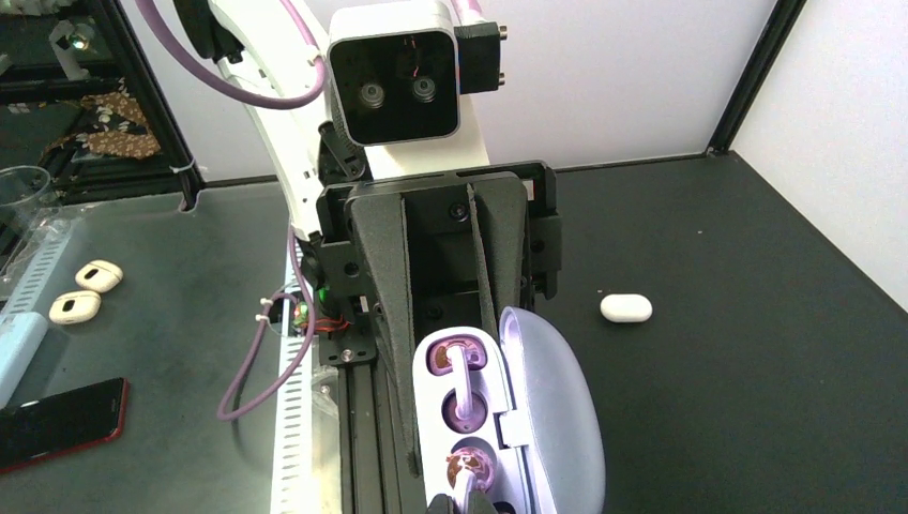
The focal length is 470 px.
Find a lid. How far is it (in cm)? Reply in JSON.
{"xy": [553, 402], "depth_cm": 10.9}
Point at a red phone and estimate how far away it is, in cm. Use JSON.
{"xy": [55, 425], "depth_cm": 50.4}
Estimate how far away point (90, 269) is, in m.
0.64
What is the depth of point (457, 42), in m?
0.15
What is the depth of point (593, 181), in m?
0.83
